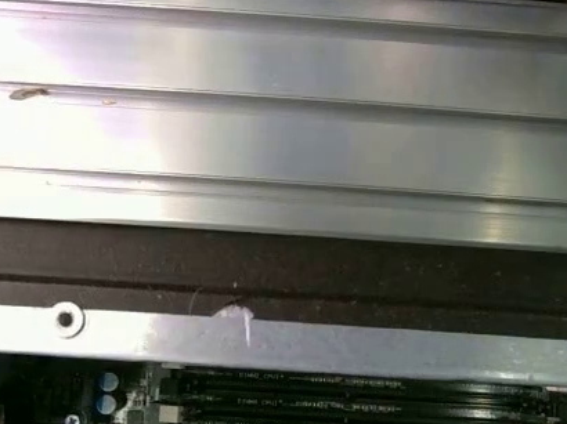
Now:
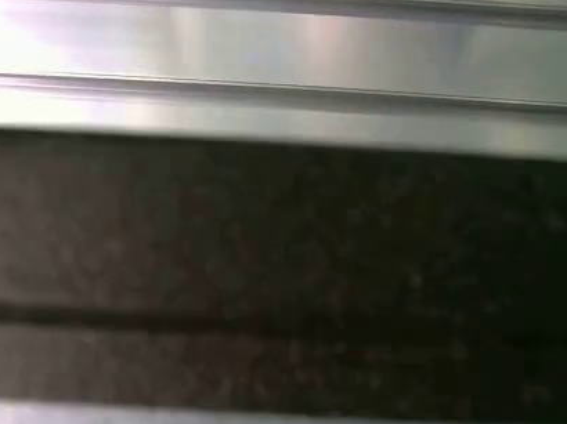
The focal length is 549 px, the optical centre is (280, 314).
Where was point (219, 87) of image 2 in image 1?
[340, 103]
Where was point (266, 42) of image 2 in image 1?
[379, 65]
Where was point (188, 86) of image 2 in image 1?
[315, 102]
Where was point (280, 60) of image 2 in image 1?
[390, 81]
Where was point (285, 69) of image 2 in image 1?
[395, 89]
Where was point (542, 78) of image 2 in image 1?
out of view
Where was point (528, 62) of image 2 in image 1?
out of view
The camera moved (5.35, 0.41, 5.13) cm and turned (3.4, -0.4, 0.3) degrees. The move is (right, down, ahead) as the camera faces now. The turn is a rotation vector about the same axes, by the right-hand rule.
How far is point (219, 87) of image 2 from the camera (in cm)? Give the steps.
In image 1: (340, 103)
Lens distortion: small
Corrected for the turn = (340, 103) rotated by (-3.4, 0.4, -0.3) degrees = (342, 139)
Shift in x = 342 − 219 = 123 px
Pixels from centre = 342 − 280 = 62 px
Depth = (focal length × move right − pixels from centre × move ahead) ÷ shift = (549 × 5.35 − 62 × 5.13) ÷ 123 = (2937.15 − 318.06) ÷ 123 = 2619.09 ÷ 123 = 21.3 cm
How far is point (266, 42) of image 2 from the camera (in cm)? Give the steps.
In image 1: (379, 65)
Lens distortion: small
Corrected for the turn = (379, 65) rotated by (-3.4, 0.4, -0.3) degrees = (379, 103)
Shift in x = 379 − 266 = 113 px
Pixels from centre = 379 − 280 = 99 px
Depth = (focal length × move right − pixels from centre × move ahead) ÷ shift = (549 × 5.35 − 99 × 5.13) ÷ 113 = (2937.15 − 507.87) ÷ 113 = 2429.28 ÷ 113 = 21.5 cm
